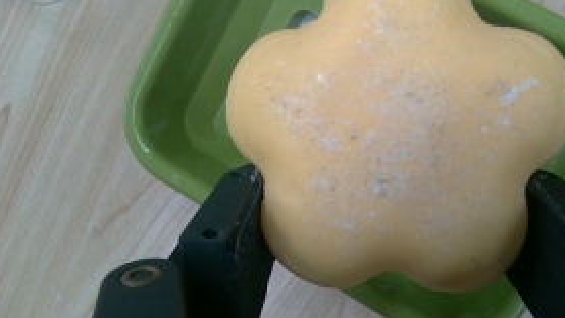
Gust hitting the flower-shaped orange soap on its outward-facing side: would it move left or right in the photo?
left
Would swinging the camera right bring the flower-shaped orange soap closer to the middle of the image?
yes
